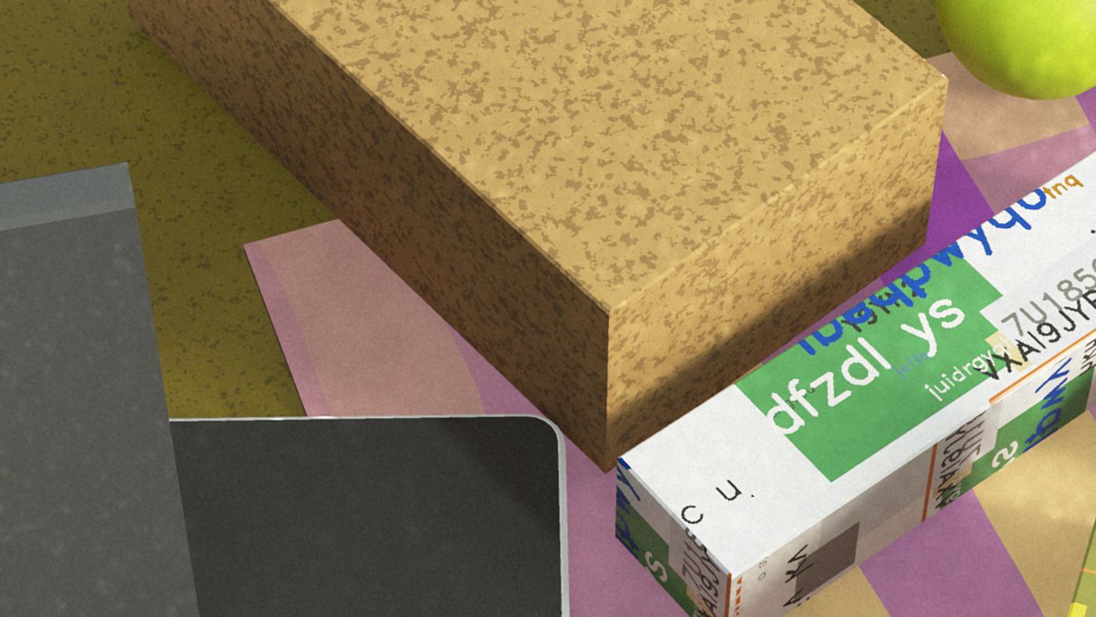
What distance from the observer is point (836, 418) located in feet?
2.964

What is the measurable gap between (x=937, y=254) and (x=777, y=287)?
1.73 inches

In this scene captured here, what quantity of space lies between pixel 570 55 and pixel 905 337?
11.7 cm

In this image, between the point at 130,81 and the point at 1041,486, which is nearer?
the point at 1041,486

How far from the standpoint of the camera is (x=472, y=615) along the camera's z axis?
2.964ft

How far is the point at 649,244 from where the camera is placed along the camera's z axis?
89.4 cm

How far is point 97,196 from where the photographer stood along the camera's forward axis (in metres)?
0.456

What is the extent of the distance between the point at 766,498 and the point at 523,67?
13.6cm

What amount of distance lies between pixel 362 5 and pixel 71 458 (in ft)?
1.499

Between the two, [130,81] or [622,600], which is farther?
[130,81]

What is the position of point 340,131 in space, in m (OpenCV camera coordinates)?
(-0.057, -0.049, 0.955)

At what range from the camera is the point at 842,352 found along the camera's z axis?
916mm

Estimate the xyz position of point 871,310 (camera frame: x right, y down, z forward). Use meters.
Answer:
(0.086, 0.001, 0.924)

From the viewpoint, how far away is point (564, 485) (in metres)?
0.929

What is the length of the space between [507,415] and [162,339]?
103 mm

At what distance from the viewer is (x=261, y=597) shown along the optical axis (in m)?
0.907

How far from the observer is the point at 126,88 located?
102.5 centimetres

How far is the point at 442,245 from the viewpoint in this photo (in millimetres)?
942

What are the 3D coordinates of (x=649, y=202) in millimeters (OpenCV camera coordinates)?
(26, -28, 902)

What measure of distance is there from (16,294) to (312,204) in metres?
0.534
